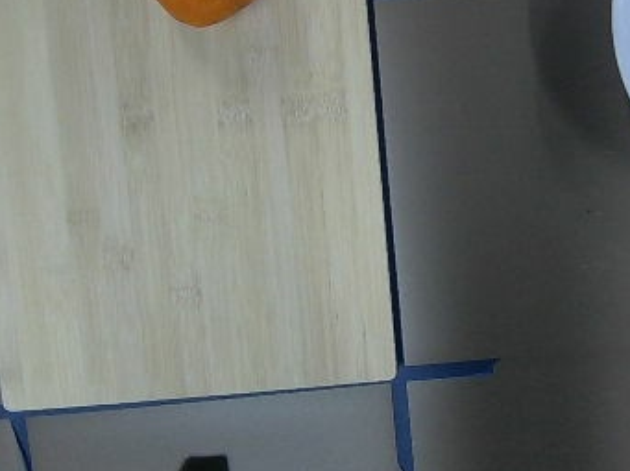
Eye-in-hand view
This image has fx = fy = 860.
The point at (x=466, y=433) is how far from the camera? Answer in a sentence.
That's 0.546 metres.
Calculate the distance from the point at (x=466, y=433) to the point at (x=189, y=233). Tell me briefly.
About 0.213 metres.
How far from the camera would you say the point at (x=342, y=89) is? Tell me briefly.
0.504 metres, roughly.
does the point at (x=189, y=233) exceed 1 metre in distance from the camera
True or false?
False.
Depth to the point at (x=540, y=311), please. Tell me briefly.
Roughly 0.528 metres from the viewpoint.
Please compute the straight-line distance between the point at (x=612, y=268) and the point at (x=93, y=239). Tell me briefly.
Just about 0.317 metres.
